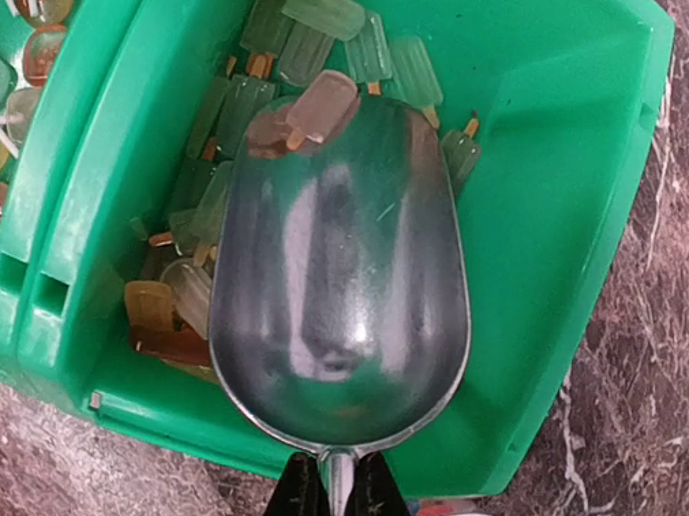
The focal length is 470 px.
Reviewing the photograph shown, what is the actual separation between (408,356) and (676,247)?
0.235 meters

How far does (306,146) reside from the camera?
138mm

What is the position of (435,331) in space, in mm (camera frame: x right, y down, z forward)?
(22, 18, 111)

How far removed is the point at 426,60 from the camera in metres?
0.158

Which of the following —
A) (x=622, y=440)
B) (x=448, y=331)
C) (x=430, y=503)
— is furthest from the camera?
(x=622, y=440)

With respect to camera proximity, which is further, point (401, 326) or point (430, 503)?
point (430, 503)

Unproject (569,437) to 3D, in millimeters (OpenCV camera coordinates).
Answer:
(119, 95, 216)

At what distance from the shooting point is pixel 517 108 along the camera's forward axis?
153mm

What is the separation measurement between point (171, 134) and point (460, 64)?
0.109 m

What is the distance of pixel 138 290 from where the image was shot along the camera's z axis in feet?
0.444

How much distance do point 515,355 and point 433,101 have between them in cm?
9.3

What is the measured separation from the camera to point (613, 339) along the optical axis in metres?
0.224

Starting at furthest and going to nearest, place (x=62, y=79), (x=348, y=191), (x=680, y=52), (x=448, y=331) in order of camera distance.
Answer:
(x=680, y=52)
(x=348, y=191)
(x=448, y=331)
(x=62, y=79)

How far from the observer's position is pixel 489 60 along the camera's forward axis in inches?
6.19

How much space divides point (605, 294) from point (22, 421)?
10.84 inches

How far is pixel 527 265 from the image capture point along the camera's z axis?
0.433 feet

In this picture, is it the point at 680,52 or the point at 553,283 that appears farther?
the point at 680,52

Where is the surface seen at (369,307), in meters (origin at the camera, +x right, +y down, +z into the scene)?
(0.006, 0.012, 0.115)

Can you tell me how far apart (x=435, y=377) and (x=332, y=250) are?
42 mm

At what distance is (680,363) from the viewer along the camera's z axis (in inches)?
9.65

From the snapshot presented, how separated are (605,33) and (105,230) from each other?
142 mm

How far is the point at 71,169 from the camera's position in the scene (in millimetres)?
77

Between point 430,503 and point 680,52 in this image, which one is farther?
point 680,52
